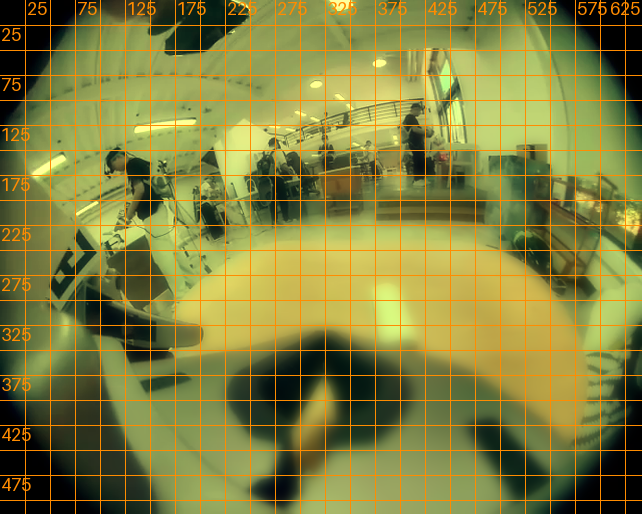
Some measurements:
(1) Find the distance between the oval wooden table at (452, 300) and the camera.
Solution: 20.8 cm.
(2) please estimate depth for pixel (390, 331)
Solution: 17.6 cm.
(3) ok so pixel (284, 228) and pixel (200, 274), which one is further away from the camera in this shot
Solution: Pixel (284, 228).
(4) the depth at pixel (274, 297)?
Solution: 32.2 cm.
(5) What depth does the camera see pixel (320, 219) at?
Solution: 260.0 cm.
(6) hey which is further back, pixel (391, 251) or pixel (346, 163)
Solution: Pixel (346, 163).
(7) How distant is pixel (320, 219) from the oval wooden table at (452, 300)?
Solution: 252.1 cm.
